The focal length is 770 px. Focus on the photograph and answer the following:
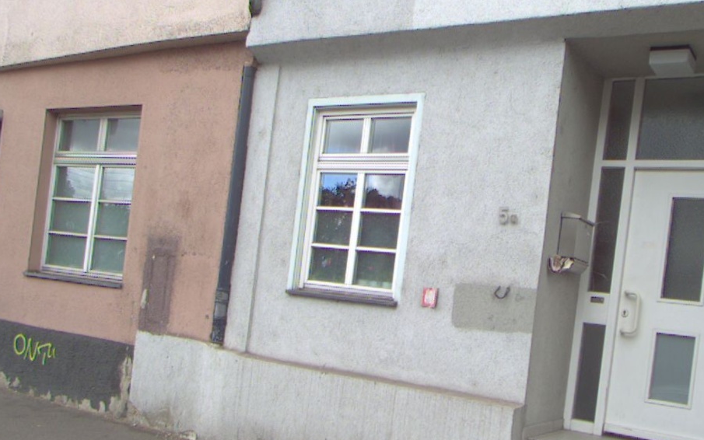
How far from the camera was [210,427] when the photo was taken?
7.02 m

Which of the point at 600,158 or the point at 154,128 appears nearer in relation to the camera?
the point at 600,158

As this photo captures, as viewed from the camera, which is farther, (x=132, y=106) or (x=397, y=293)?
(x=132, y=106)

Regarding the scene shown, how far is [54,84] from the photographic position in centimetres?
912

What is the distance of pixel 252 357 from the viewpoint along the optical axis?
275 inches

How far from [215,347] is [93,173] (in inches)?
108

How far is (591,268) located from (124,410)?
15.6ft

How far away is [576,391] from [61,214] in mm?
6199

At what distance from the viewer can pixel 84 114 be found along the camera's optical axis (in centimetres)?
899

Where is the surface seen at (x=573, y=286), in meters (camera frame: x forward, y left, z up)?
(6.10, -1.80, -0.51)

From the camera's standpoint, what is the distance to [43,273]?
9001 mm

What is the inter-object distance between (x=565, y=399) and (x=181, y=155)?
4325 millimetres

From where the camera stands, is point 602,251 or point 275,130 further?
point 275,130

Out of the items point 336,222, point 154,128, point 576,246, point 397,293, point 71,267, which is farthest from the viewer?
point 71,267

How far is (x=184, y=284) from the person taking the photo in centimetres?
754

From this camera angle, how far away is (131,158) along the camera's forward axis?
8.48 m

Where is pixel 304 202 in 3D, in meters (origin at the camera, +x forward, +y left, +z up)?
(7.00, 0.41, 0.14)

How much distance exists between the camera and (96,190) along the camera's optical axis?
8758mm

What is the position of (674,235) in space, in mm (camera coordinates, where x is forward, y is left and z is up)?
(6033, -2587, -118)

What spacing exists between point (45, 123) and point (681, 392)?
24.0 ft

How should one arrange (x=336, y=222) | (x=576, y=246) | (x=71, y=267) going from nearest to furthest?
(x=576, y=246), (x=336, y=222), (x=71, y=267)

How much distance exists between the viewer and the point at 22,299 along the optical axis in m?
8.93

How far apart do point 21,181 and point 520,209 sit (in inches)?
242
